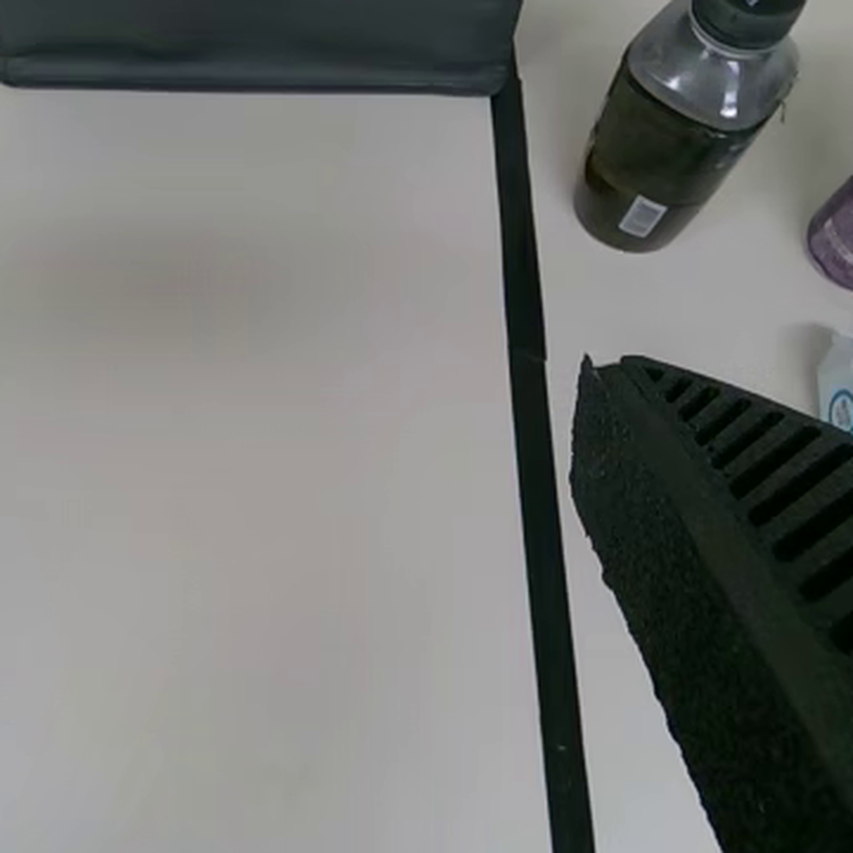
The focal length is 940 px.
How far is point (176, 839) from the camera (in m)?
0.38
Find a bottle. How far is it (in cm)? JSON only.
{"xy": [712, 67], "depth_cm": 39.1}
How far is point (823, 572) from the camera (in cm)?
7.6
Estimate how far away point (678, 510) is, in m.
0.09
